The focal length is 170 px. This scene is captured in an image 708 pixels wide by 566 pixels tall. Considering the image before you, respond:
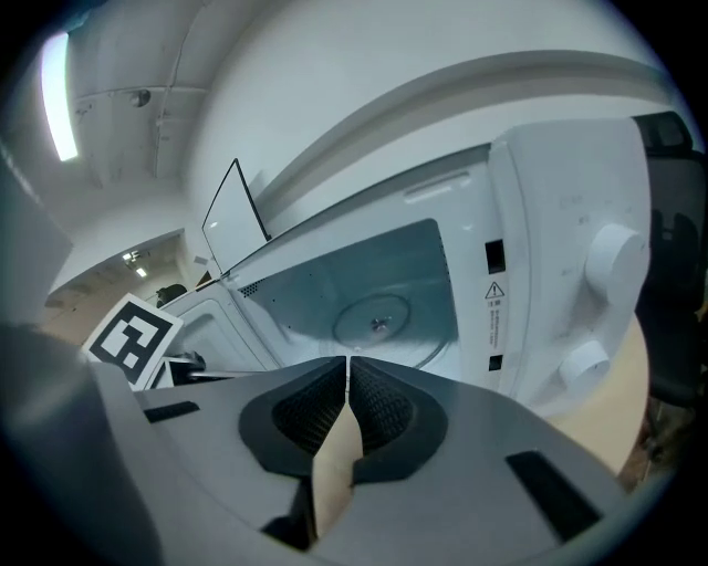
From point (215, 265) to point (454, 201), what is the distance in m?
2.966

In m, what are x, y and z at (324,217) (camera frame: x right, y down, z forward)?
(-0.023, -0.046, 0.121)

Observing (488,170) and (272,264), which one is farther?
(272,264)

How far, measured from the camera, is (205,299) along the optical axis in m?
0.194

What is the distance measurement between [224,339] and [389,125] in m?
0.977

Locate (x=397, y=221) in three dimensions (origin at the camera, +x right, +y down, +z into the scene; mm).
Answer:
(28, -37, 104)

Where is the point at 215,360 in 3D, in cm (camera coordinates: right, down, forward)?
(-21.2, 12.6, 19.5)

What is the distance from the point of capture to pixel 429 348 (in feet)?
0.716

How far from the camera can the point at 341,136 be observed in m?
0.709

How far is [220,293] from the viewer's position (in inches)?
8.44

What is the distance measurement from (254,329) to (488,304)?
0.999 feet

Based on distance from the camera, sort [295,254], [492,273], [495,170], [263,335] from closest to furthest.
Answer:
[495,170] → [492,273] → [295,254] → [263,335]

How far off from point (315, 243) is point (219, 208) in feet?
5.101

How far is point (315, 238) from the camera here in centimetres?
13.2

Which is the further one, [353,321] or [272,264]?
[353,321]

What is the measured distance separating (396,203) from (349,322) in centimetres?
31.0

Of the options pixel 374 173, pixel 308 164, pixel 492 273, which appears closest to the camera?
pixel 492 273

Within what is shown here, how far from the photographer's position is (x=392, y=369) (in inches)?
3.27

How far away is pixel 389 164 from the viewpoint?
0.707 m

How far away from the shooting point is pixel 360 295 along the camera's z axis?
1.474ft

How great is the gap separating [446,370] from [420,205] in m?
0.187

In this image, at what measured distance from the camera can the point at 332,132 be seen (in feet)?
2.150

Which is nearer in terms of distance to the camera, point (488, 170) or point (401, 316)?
point (488, 170)
